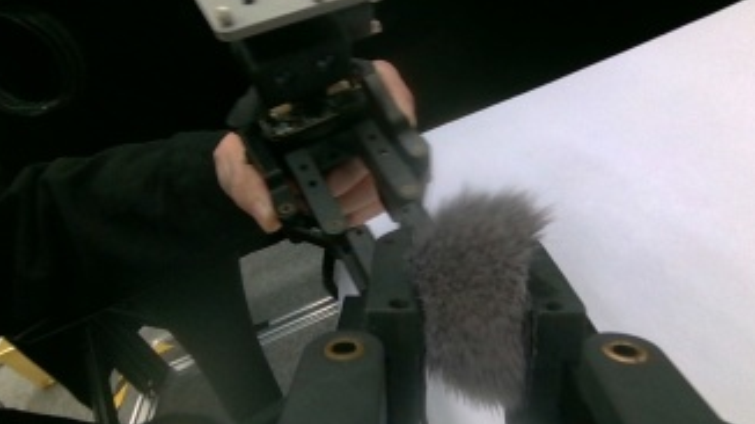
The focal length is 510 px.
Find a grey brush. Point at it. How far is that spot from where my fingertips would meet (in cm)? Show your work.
Where the fingertips would meet: pixel (449, 268), depth: about 11.2 cm
Grey brush: pixel (473, 246), depth: about 8.5 cm
Ahead = object depth - fingertip depth = 8.5 - 11.2 = -2.7 cm
Right of the fingertips: about 0.2 cm
Down from the fingertips: about -0.5 cm
Distance = sqrt(ahead^2 + right^2 + down^2) = sqrt((-2.7)^2 + 0.2^2 + (-0.5)^2) = 2.8 cm
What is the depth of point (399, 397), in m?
0.077
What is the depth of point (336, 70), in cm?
22.6
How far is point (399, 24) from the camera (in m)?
0.780
